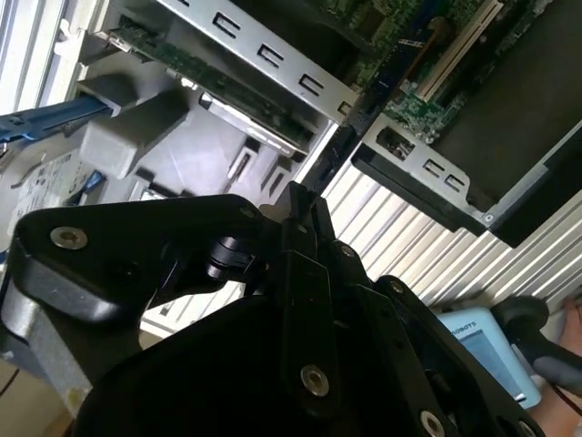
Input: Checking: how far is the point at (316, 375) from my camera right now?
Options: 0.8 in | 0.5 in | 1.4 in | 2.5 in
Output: 2.5 in
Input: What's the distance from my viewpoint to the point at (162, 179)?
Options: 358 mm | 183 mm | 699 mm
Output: 358 mm
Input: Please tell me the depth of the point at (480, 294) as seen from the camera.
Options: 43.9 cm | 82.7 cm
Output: 43.9 cm
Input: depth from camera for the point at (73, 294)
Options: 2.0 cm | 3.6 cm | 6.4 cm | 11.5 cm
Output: 6.4 cm
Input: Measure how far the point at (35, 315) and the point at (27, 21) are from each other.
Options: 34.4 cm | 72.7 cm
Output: 34.4 cm
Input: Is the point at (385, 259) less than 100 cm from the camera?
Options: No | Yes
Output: Yes
